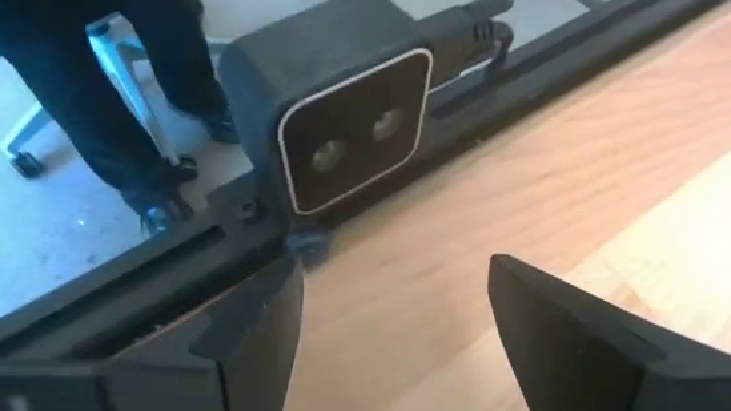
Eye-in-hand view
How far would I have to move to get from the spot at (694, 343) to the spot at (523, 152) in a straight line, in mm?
Close to 99 mm.
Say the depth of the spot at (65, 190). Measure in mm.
Roughly 988 mm from the viewpoint.
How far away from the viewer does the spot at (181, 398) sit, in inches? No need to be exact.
Around 2 in.
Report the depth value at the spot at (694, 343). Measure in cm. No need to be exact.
The camera is 6 cm from the spot at (694, 343).
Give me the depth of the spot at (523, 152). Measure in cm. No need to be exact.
I'd say 15 cm.
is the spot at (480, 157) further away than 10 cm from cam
Yes.
